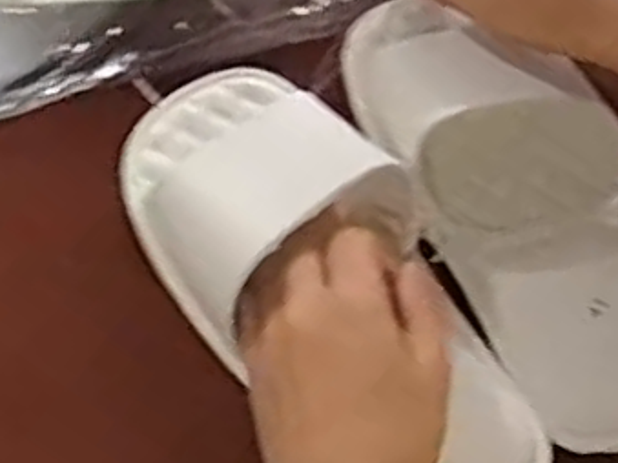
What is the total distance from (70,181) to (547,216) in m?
0.218

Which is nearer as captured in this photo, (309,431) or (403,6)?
(309,431)

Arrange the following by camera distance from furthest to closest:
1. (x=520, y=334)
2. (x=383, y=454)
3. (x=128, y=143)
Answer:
1. (x=128, y=143)
2. (x=520, y=334)
3. (x=383, y=454)

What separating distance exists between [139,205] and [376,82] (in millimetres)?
123

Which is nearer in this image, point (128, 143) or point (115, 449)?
point (115, 449)

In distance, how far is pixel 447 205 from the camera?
1.624ft

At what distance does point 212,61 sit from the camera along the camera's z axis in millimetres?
571

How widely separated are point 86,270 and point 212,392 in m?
0.080

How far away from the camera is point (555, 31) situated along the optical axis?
459 mm

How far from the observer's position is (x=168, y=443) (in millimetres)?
478

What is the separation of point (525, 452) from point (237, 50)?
26.2 centimetres

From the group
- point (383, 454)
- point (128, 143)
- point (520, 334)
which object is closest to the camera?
point (383, 454)

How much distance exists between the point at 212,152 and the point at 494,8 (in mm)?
143

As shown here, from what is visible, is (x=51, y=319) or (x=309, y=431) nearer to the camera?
(x=309, y=431)

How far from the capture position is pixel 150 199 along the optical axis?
50.7 cm

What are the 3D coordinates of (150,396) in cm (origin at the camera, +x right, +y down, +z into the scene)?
(-6.7, 7.0, 48.2)

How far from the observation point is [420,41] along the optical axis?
523 millimetres

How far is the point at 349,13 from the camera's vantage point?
0.578 metres

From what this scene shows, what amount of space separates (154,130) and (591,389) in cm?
23.2

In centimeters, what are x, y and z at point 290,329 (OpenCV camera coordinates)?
(-0.7, 3.7, 42.8)

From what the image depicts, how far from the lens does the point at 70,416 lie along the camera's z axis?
0.484 meters

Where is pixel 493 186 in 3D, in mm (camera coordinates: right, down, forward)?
(83, -20, 503)

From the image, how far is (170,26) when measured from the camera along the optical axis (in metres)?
0.584
